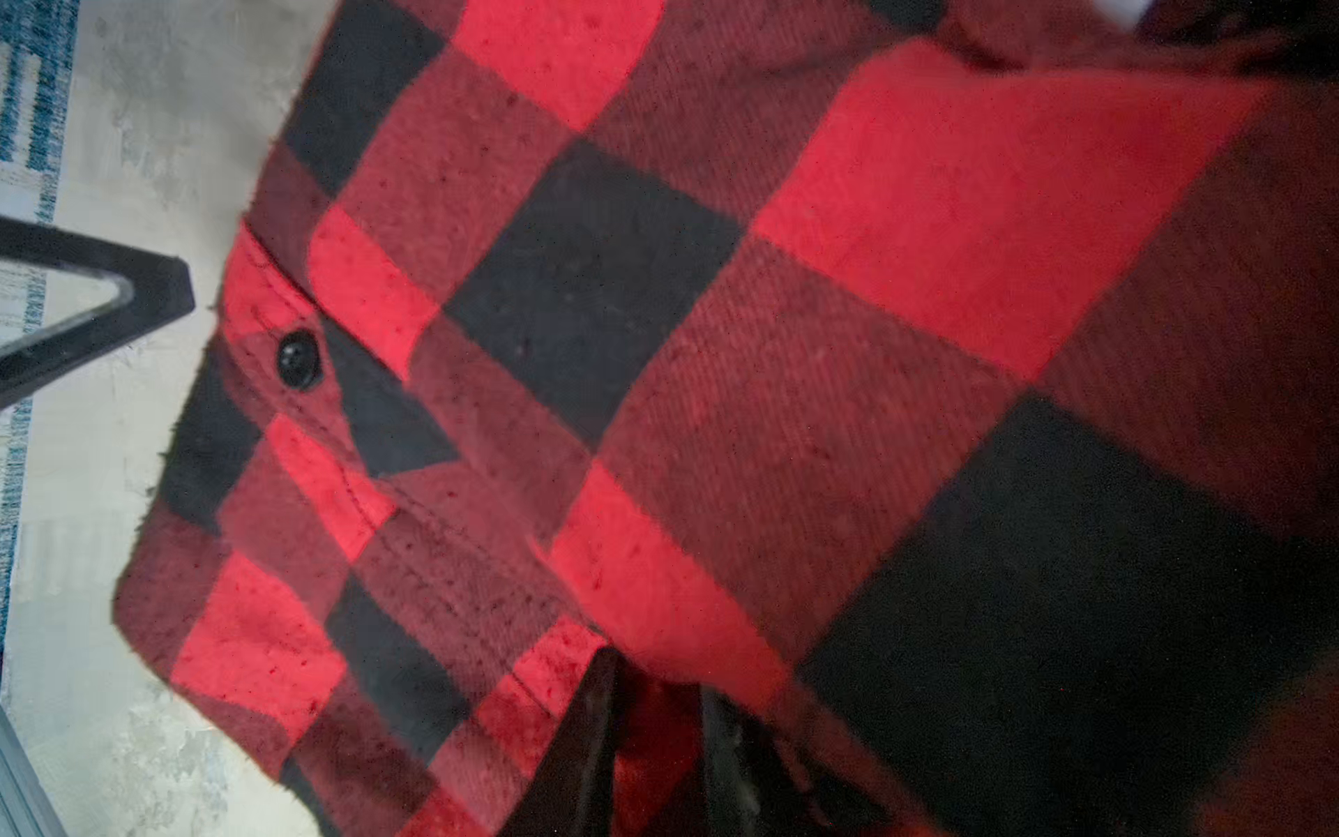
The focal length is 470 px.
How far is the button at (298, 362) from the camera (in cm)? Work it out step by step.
Real size: about 1.4 cm
Opposite edges: (292, 330), (304, 390)
Size in the image = sqrt((304 - 292)^2 + (390 - 330)^2) = 61 px
Distance from the camera = focal length * real size / size in the image = 470 * 1.4 / 61 = 10.8 cm
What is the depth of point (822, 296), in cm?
7.2
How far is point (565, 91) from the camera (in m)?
0.087
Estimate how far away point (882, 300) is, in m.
0.069
